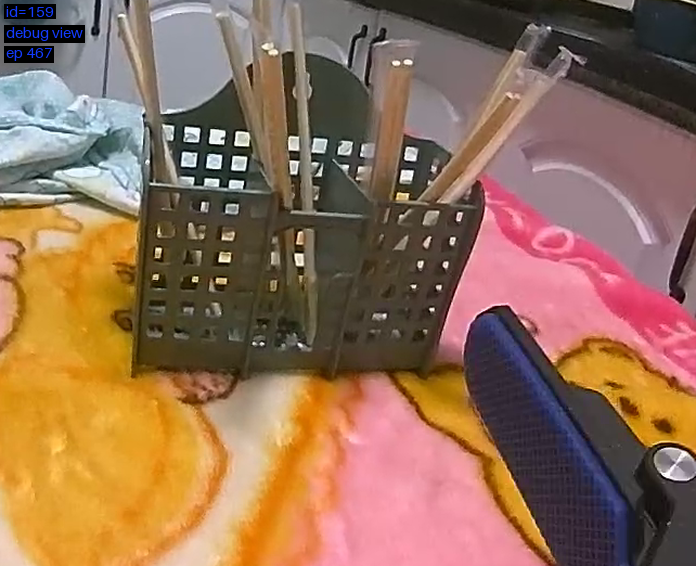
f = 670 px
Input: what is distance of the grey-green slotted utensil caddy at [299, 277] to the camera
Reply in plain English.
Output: I'd say 13.4 in.
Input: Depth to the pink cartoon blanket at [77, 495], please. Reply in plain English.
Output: It's roughly 10.2 in from the lens.
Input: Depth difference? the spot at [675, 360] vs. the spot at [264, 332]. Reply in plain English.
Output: Approximately 4.3 in.
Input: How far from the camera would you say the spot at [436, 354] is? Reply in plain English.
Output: Close to 16.5 in.
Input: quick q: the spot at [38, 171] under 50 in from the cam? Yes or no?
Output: yes
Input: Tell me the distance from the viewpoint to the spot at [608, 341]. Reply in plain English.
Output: I'd say 18.5 in.
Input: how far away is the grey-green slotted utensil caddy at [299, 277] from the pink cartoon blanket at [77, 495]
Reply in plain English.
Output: 6.0 in
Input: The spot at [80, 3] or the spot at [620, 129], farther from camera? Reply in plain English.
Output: The spot at [80, 3] is further.
